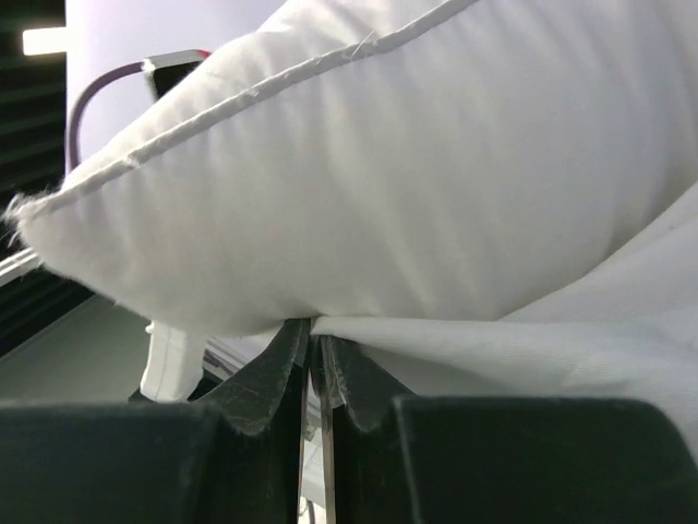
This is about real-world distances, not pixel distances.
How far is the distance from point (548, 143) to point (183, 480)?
126mm

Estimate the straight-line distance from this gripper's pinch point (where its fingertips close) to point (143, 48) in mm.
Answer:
728

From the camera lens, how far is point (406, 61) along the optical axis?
0.124m

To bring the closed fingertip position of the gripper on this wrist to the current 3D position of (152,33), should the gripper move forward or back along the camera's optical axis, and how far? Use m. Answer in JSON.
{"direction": "forward", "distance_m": 0.543}

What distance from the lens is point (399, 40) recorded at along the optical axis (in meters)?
0.124

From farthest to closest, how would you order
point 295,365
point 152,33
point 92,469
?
point 152,33, point 295,365, point 92,469

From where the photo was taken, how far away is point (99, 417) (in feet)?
0.105

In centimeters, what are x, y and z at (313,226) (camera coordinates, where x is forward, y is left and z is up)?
(12.7, 1.0, 0.9)

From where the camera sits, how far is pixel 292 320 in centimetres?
13.3

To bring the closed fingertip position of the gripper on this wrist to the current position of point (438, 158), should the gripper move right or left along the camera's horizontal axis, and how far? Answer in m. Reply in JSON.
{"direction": "right", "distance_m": 0.035}

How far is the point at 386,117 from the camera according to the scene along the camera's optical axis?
123 mm

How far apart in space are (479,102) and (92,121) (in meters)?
0.865

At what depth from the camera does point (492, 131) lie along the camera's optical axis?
4.98 inches

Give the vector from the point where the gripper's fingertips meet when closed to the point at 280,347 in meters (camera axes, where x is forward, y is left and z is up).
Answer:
(-0.040, 0.004, -0.002)

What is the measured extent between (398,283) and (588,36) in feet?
0.280

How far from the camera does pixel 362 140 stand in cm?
12.3

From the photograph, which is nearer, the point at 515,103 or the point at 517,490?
the point at 517,490

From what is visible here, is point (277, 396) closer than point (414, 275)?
Yes

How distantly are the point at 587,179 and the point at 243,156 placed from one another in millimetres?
94

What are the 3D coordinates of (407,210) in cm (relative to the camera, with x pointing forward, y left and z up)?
(12.6, -1.5, 1.4)

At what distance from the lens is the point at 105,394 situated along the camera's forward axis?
2.642 m

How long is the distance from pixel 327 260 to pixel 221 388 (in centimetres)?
5.2

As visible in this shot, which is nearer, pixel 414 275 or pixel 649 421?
pixel 649 421

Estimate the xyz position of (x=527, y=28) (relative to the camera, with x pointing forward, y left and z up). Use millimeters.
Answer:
(130, -48, 63)

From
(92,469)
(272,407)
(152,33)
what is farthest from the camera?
(152,33)

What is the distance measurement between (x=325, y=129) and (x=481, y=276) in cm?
5.9

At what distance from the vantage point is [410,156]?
0.124m
